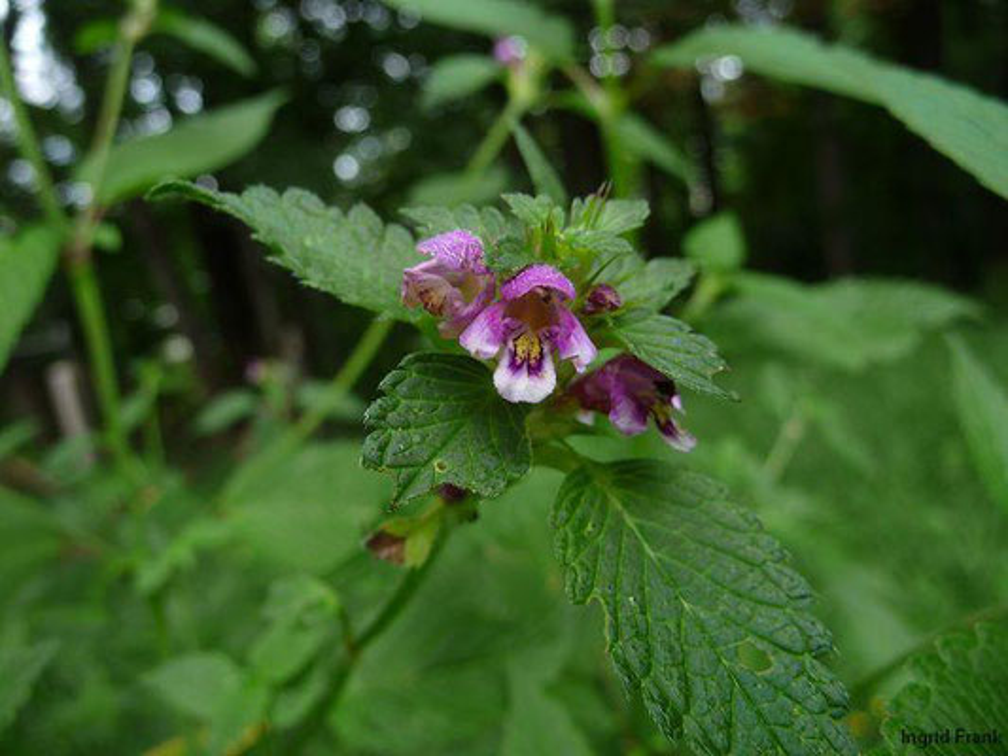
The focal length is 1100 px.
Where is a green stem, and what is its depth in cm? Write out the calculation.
Position in the image: (99, 354)
Edge pixels: (80, 265), (123, 463)
Size in the image = √((123 - 80)² + (463 - 265)²) = 203 px
Actual size ≈ 4.3 cm
Depth = focal length × actual size / size in the image = 1100 × 4.3 / 203 = 23.3 cm
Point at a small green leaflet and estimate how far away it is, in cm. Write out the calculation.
Position in the image: (320, 242)
Edge pixels: (161, 184), (417, 316)
Size in the image = √((417 - 161)² + (316 - 184)²) = 288 px
Actual size ≈ 3.6 cm
Depth = focal length × actual size / size in the image = 1100 × 3.6 / 288 = 13.8 cm
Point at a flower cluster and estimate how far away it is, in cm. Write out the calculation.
Position in the image: (538, 335)
Edge pixels: (417, 248), (693, 441)
Size in the image = √((693 - 417)² + (441 - 248)²) = 337 px
Actual size ≈ 3.9 cm
Depth = focal length × actual size / size in the image = 1100 × 3.9 / 337 = 12.7 cm
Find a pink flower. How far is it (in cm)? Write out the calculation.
Position in the image: (530, 333)
Edge pixels: (511, 401), (549, 267)
Size in the image = √((549 - 511)² + (401 - 267)²) = 139 px
Actual size ≈ 1.6 cm
Depth = focal length × actual size / size in the image = 1100 × 1.6 / 139 = 12.7 cm
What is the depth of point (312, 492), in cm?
25.7
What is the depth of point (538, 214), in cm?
12.5
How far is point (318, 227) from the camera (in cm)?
14.0
